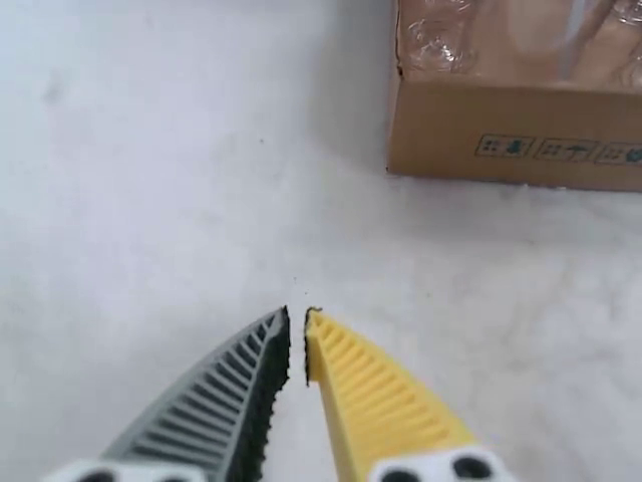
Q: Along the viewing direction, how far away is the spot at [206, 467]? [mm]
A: The camera is 78 millimetres from the spot at [206, 467].
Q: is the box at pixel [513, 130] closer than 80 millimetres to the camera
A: no
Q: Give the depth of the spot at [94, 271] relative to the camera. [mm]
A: Roughly 190 millimetres from the viewpoint.
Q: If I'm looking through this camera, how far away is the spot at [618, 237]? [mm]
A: Roughly 182 millimetres from the viewpoint.
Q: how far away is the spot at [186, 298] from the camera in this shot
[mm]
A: The depth is 181 millimetres.
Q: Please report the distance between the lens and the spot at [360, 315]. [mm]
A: Around 173 millimetres.
